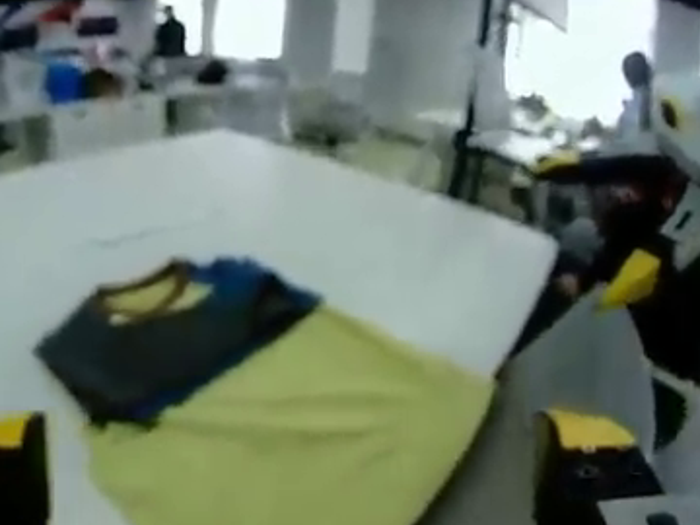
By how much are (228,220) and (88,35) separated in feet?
17.360

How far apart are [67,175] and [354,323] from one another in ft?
2.728

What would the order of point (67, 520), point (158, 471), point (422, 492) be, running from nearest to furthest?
point (67, 520), point (158, 471), point (422, 492)

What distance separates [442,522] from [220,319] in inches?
13.07

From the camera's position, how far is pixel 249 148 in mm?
1209

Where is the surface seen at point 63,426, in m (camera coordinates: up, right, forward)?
(-0.158, -0.256, 0.292)

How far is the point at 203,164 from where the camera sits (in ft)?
3.343

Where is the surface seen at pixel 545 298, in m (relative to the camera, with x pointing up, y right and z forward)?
(-0.065, 0.348, 0.676)

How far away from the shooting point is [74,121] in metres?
1.940

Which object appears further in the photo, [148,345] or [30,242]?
[30,242]

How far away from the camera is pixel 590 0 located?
3240mm

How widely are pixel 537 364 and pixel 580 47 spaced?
4453 millimetres

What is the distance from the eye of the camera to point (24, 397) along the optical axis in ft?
0.993

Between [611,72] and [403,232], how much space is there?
13.763ft

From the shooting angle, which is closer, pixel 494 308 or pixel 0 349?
pixel 0 349

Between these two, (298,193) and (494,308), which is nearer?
(494,308)

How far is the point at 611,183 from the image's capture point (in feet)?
1.016

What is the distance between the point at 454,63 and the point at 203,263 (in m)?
4.825

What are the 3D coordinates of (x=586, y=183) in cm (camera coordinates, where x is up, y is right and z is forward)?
(6.6, 21.3, 32.3)

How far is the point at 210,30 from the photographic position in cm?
490.6

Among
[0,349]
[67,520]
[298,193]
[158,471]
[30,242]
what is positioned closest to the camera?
[67,520]

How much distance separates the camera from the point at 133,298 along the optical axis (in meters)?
0.481

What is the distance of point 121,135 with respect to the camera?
7.301 feet
